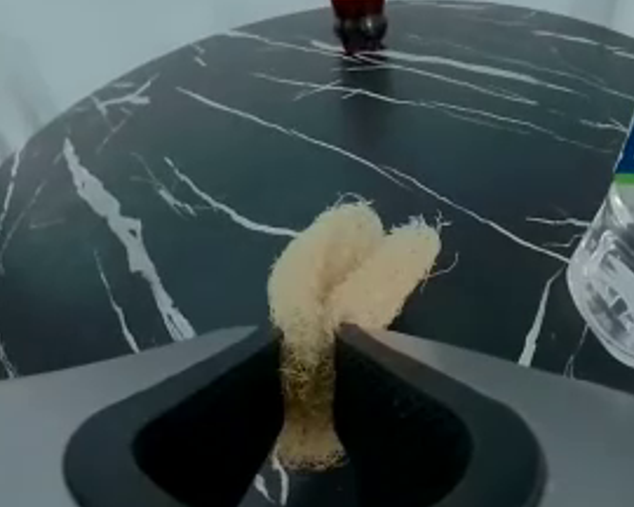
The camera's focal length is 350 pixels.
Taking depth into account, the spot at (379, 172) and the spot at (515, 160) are 92 mm apart.
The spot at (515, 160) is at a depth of 211 mm.
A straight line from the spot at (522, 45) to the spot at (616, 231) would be 321 mm long.
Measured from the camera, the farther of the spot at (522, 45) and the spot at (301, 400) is the spot at (522, 45).
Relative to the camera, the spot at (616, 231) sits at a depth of 110 mm.
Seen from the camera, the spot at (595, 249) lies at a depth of 125 mm.
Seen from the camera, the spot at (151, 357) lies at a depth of 86 mm.
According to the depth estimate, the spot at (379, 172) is 224 mm from the camera.
